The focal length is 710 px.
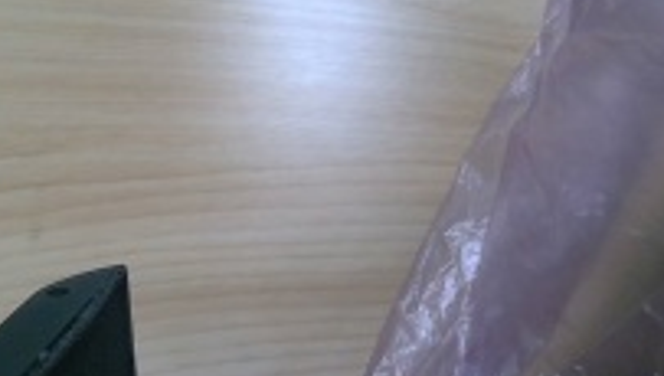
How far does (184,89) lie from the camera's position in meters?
0.248

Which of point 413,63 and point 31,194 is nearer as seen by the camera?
point 31,194

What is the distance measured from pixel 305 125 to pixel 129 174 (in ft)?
0.203

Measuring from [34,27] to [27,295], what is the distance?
11.6cm

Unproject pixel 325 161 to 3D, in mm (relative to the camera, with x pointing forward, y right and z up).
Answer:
(234, -2, 8)

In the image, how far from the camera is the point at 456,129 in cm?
25.6

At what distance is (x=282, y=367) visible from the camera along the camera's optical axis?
0.181m

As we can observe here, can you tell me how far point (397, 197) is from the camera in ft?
0.749

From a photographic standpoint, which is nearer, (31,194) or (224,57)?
(31,194)

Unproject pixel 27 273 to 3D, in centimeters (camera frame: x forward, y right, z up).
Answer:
(18.9, -8.1, -2.3)

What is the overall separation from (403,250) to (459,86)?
0.087 meters

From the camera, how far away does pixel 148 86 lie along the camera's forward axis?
0.247 m

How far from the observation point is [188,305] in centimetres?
18.9

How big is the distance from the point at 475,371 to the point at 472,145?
0.098 meters

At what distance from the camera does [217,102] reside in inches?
9.69

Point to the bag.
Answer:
[560, 367]

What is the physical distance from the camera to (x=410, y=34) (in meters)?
0.293
